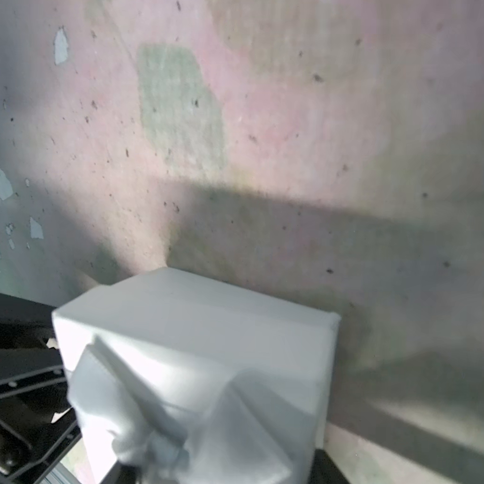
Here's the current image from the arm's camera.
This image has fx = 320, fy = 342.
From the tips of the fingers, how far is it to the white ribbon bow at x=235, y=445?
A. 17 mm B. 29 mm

B

